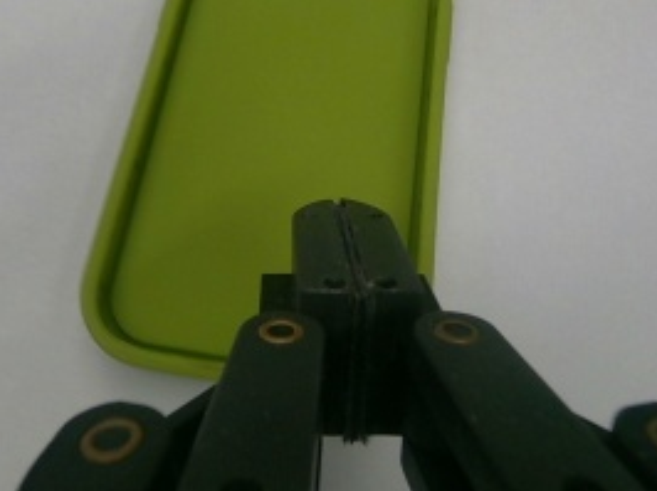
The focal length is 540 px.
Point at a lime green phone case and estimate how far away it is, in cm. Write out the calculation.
Position in the image: (287, 117)
Opposite edges: (129, 132), (437, 156)
Span in pixels = sqrt((437 - 129)^2 + (156 - 132)^2) = 309 px
Real span: about 7.8 cm
Distance = focal length * real span / span in pixels = 540 * 7.8 / 309 = 13.6 cm
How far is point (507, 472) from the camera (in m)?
0.05
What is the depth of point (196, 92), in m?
0.14
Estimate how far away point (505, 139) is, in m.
0.14
